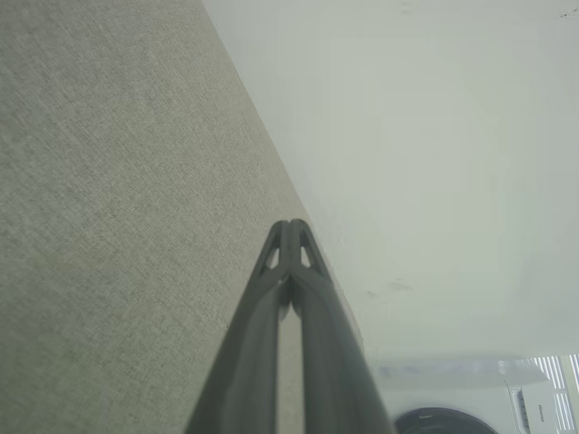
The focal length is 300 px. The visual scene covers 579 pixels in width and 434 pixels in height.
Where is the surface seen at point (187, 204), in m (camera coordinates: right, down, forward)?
(-0.078, -0.011, 0.232)

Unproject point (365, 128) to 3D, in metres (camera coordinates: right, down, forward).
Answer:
(0.164, -0.192, 0.623)

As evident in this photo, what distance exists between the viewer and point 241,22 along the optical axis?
0.53m

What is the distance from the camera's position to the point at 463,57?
1.691 feet

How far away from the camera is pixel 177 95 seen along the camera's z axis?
0.828 ft

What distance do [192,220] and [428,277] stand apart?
82.9cm

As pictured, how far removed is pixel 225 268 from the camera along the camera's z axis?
0.26 metres

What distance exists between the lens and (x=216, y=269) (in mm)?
245

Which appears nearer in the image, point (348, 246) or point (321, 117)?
point (321, 117)

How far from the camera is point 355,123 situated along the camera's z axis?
2.030ft

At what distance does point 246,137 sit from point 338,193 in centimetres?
41.8

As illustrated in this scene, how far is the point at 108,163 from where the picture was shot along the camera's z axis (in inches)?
7.06

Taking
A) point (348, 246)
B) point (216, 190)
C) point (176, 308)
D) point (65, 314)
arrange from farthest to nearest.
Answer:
point (348, 246) > point (216, 190) > point (176, 308) > point (65, 314)

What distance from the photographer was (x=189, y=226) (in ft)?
0.75

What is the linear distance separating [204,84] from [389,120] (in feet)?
1.42

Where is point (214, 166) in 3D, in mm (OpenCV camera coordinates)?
(-69, -48, 275)

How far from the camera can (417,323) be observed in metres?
1.02

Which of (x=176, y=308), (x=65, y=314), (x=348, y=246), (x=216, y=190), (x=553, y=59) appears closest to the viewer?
(x=65, y=314)

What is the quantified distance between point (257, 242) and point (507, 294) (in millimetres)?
935

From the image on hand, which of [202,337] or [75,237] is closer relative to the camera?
[75,237]

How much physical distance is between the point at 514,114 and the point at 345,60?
362 mm

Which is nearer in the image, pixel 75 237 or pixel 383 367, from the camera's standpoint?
pixel 75 237
